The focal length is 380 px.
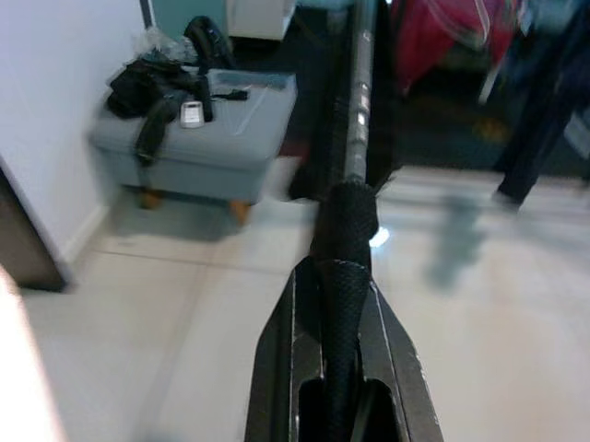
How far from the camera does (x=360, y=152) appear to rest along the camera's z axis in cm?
10.5

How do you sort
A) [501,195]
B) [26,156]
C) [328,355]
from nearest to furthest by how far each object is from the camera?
1. [328,355]
2. [26,156]
3. [501,195]

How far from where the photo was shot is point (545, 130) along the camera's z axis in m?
0.977

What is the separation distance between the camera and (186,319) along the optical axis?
952mm

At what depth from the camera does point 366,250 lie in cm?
8.5

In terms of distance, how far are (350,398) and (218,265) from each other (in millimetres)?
1046

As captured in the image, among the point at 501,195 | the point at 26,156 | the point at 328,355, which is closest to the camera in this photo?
the point at 328,355

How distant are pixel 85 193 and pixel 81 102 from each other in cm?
23.7

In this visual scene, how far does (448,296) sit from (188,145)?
2.685ft

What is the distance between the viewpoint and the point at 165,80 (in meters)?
1.020

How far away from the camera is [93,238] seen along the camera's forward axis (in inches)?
41.97

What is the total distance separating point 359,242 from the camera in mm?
85

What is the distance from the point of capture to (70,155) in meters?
0.948

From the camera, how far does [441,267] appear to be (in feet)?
3.735

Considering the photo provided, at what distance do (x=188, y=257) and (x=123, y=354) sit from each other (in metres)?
0.310

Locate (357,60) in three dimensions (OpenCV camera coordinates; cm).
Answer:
(2.1, -5.6, 13.3)

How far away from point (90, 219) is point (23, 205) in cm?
23.1

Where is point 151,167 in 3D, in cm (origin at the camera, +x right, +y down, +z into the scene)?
(-39.7, -14.1, 104.2)

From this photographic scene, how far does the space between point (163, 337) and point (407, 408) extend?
3.125ft

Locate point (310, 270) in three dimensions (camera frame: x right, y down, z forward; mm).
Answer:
(3, 11, 83)

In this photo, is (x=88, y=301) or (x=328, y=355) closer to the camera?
(x=328, y=355)

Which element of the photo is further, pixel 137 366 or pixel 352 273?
pixel 137 366

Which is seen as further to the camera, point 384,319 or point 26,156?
point 26,156
